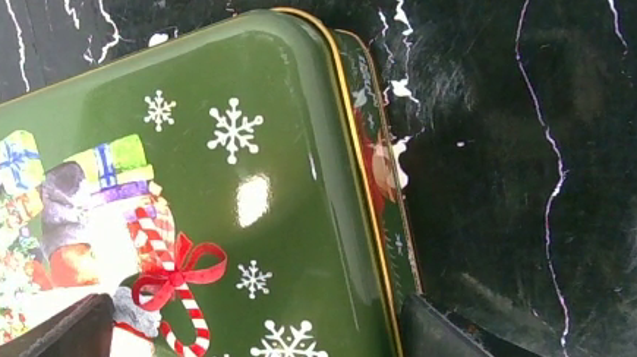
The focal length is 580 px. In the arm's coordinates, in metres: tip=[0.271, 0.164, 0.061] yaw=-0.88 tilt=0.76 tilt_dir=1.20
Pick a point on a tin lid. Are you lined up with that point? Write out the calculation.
Tin lid: at (227, 214)
Going straight down, the gripper lands at: (255, 309)
Offset right in the picture ≈ 0.000 m
Offset up in the picture ≈ 0.027 m
Picture right, in the arm's axes = (cos(yaw), sin(yaw)) = (cos(-0.88), sin(-0.88)) = (0.637, -0.771)
Picture up, in the arm's axes = (-sin(yaw), cos(yaw)) = (0.771, 0.637)
Move = offset right × picture right + offset up × picture up = 0.000 × (0.637, -0.771) + 0.027 × (0.771, 0.637) = (0.021, 0.017) m
New position = tip + move = (0.271, 0.164) + (0.021, 0.017) = (0.292, 0.181) m
Length of the move = √(0.021² + 0.017²) = 0.027 m
Lined up (within 0.02 m)? 0.027 ≥ 0.02, so no
